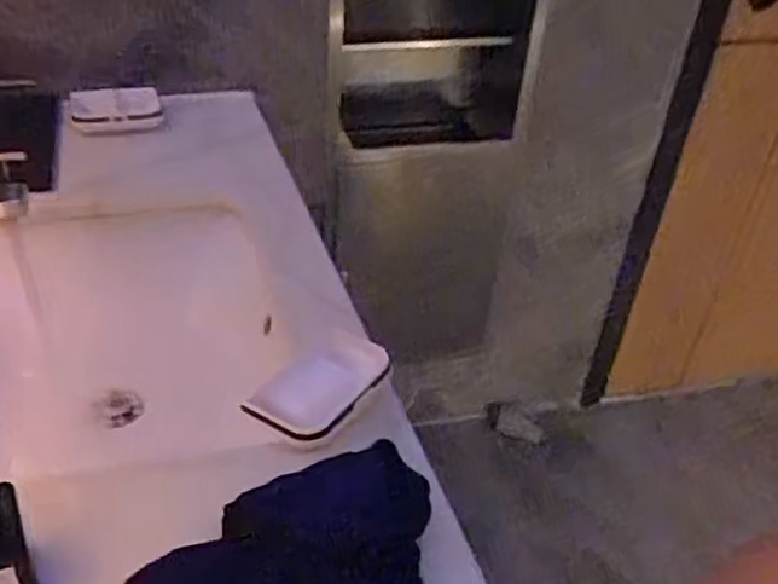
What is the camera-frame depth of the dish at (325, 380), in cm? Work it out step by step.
Opposite edges: (271, 428), (381, 346)
Physical span across the view ~ 12.0 cm
Span in the image = sqrt((381 - 271)**2 + (428 - 346)**2) = 137 px
Focal length ~ 810 px
Distance = focal length * physical span / span in the image = 810 * 12.0 / 137 = 70.9 cm
